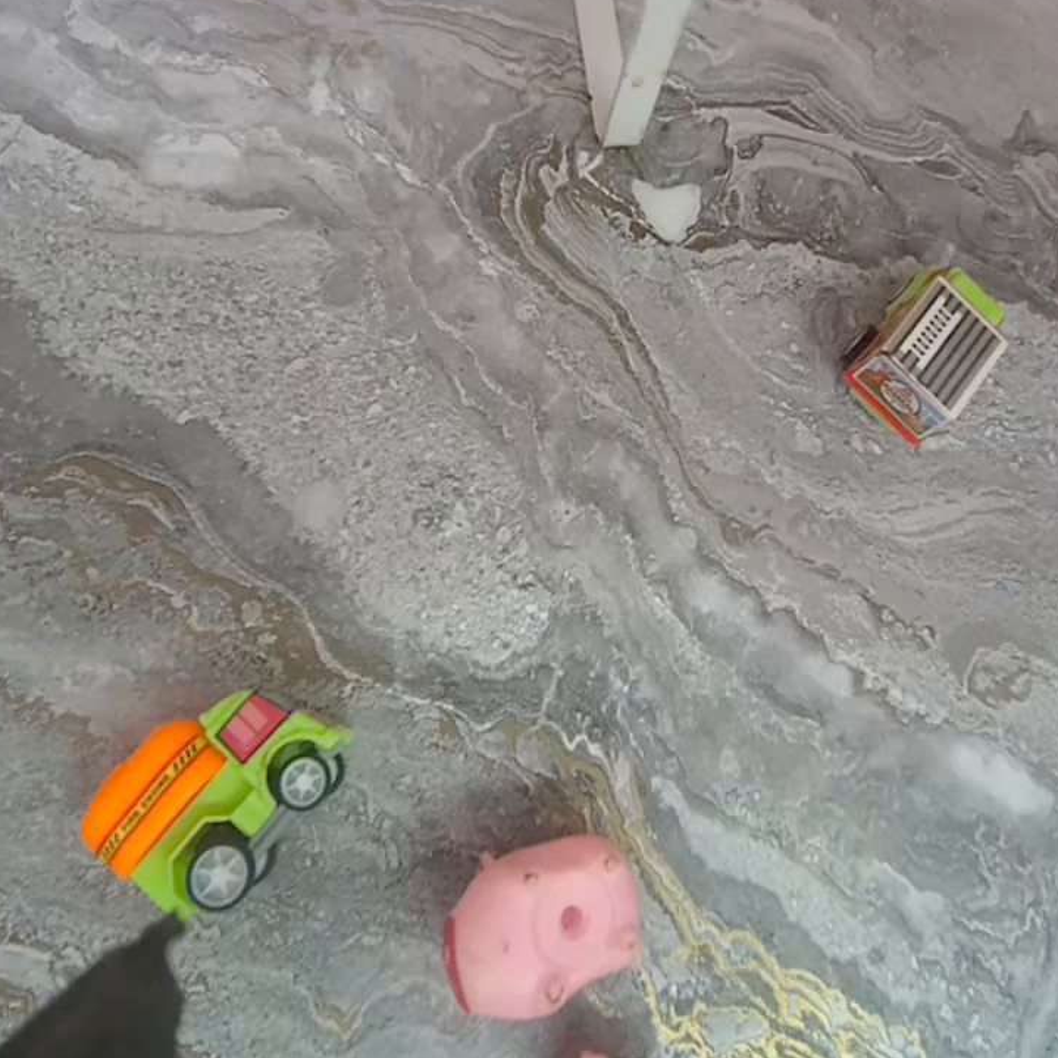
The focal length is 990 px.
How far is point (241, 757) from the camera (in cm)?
21.0
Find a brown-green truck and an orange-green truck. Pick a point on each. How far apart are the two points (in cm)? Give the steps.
Brown-green truck: pixel (923, 356), depth ≈ 26.1 cm
Orange-green truck: pixel (212, 804), depth ≈ 20.7 cm
Gap in the image plane ≈ 18.7 cm
Depth gap = 26.1 - 20.7 = 5.4 cm
Straight-line distance = √(gap in the image plane² + depth gap²) = √(18.7² + 5.4²) = 19.5 cm
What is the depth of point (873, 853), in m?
0.265
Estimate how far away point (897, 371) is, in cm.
25.9
